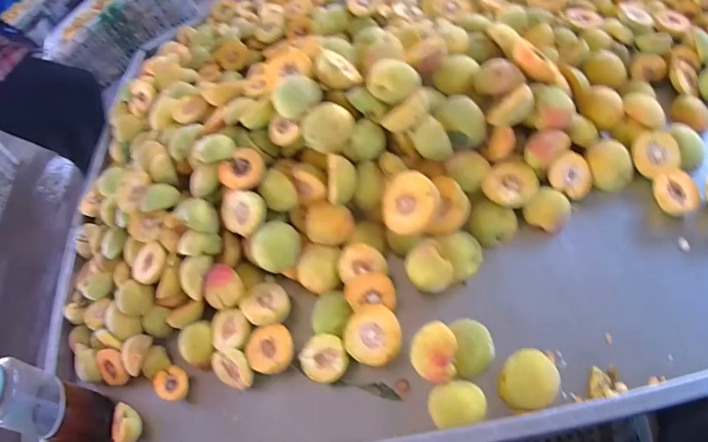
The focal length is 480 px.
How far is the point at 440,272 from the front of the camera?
548mm

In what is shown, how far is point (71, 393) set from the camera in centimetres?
64.9

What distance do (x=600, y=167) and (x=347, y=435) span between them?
457mm

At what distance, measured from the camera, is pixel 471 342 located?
1.612 feet

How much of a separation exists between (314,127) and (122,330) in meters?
0.414

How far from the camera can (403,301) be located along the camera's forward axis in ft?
2.015

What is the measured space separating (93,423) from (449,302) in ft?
1.902

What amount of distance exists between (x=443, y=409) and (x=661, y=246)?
1.083 feet

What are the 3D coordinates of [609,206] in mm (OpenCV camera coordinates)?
(321, -28, 555)

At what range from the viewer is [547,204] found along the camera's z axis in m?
0.558

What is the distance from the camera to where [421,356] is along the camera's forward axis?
48.7cm

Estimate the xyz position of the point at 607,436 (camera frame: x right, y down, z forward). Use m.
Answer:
(0.450, 0.377, 0.712)

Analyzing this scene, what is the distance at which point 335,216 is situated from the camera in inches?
24.66

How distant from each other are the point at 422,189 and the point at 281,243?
19.5 cm

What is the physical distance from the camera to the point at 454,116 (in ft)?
1.931

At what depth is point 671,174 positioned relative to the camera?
51.0 centimetres

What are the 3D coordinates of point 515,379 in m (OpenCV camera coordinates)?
(0.166, 0.162, 0.458)
